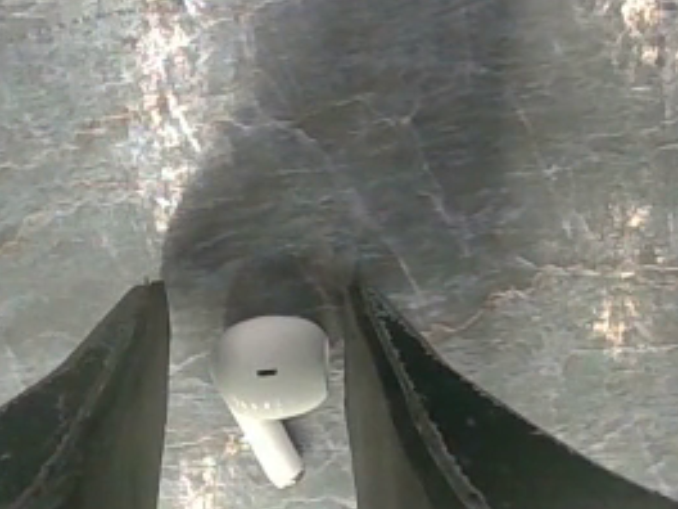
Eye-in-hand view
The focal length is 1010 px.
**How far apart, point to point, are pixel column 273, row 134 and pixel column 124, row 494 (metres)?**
0.058

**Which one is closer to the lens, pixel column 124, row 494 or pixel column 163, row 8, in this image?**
pixel column 124, row 494

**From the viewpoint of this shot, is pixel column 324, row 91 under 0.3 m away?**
yes

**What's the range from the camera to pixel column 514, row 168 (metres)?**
0.141

